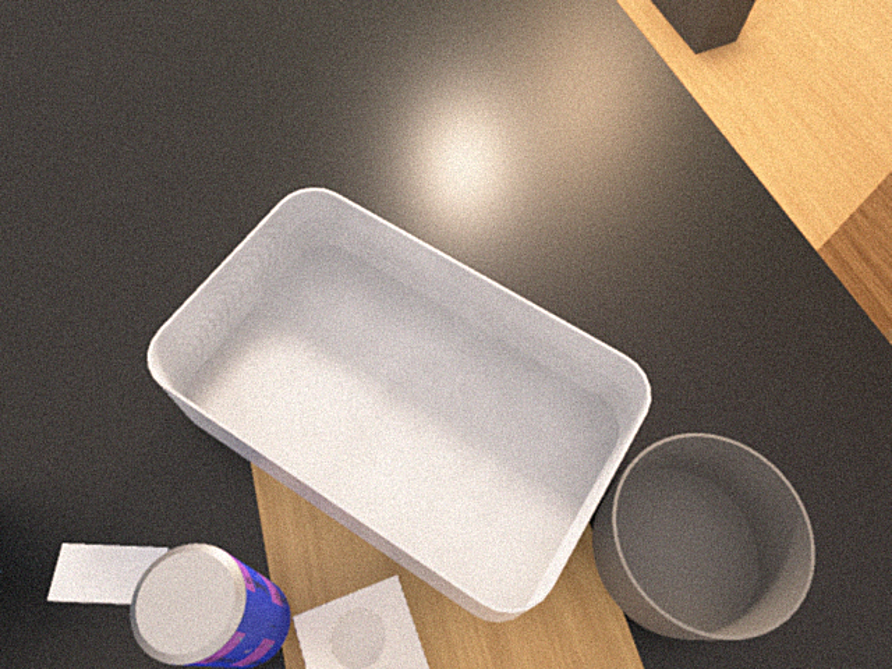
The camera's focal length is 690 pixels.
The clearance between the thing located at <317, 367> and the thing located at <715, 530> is 5 mm.
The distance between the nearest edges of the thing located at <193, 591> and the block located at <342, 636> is 5 mm.
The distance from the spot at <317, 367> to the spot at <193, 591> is 219 mm.
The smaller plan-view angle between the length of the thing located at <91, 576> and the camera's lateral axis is 2°.
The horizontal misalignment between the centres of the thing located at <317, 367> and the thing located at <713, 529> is 211 mm.
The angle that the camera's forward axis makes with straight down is 27°.
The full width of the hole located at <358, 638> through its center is 33 mm.
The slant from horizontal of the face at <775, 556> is 87°.
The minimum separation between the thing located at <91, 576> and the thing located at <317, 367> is 75 mm.
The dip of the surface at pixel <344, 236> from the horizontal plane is 90°.
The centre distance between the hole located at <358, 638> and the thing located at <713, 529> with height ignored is 216 mm.
